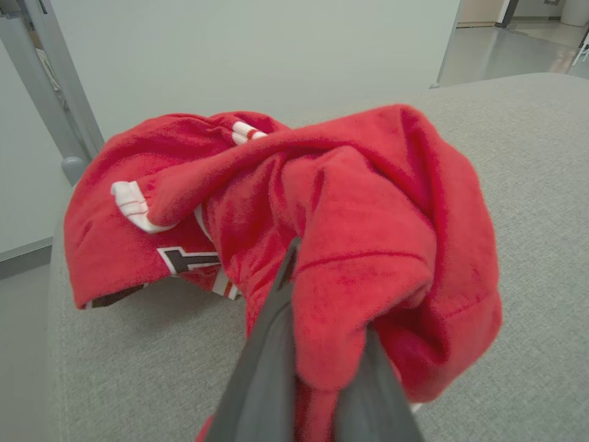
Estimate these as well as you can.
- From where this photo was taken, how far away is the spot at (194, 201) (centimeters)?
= 14.4
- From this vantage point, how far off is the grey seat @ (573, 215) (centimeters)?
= 28.2
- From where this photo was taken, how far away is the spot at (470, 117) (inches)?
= 17.3
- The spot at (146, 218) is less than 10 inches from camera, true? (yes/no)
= Yes.
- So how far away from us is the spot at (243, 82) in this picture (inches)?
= 26.4
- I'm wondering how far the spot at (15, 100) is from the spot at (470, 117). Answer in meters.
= 0.729
